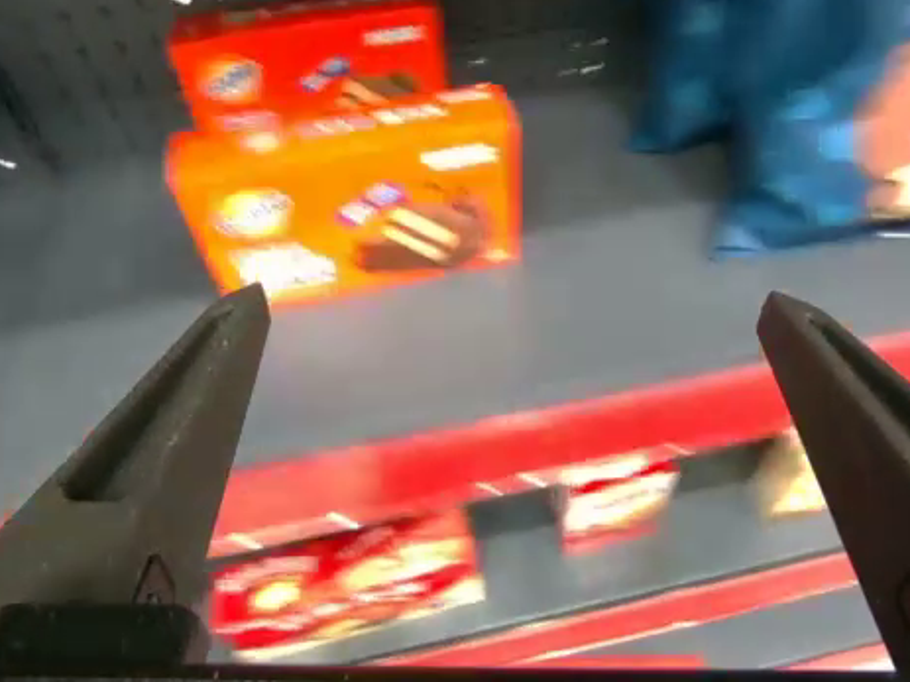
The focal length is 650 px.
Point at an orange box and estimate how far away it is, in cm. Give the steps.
Pixel: (282, 61)
Edge pixels: (179, 77), (442, 42)
Size in the image = sqrt((442 - 179)^2 + (77 - 42)^2) = 265 px
Real size: about 16.5 cm
Distance = focal length * real size / size in the image = 650 * 16.5 / 265 = 40.5 cm
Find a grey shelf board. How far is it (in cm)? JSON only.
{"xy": [10, 329], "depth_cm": 37.8}
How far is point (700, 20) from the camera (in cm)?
39.0
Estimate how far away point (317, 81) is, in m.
0.417
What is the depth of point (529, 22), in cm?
45.1
